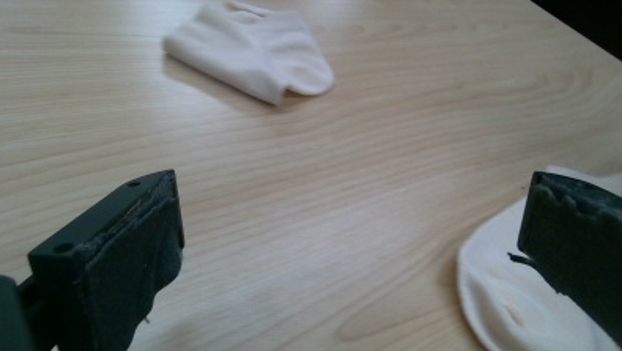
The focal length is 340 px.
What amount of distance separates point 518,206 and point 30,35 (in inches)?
12.10

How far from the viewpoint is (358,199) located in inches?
7.24

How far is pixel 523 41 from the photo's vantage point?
1.326 ft

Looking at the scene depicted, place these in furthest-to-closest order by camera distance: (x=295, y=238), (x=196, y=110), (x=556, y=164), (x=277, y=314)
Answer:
(x=556, y=164)
(x=196, y=110)
(x=295, y=238)
(x=277, y=314)

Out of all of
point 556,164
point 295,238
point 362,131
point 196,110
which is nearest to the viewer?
point 295,238

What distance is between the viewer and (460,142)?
240mm

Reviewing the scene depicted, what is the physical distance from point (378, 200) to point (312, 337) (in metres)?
0.08

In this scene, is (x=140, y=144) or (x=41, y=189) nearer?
(x=41, y=189)

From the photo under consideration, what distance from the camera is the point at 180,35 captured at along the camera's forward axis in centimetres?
21.0

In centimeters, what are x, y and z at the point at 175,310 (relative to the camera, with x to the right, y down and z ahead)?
(-5.0, 5.0, 12.7)

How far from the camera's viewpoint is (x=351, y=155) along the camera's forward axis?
8.02 inches

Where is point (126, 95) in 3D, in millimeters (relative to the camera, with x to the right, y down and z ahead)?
(-102, -44, 189)

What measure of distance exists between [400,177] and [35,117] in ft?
0.63

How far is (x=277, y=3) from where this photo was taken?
0.992 feet

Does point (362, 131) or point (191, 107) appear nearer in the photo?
point (191, 107)

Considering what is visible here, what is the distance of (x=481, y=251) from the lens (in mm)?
179

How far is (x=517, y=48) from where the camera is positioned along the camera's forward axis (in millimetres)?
387

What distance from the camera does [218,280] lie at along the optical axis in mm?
138

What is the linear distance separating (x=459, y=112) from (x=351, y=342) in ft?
0.66

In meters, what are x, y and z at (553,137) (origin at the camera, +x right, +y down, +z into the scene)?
(0.201, -0.031, 0.278)

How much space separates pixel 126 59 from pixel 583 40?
571 mm

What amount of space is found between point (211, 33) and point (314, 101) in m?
0.08
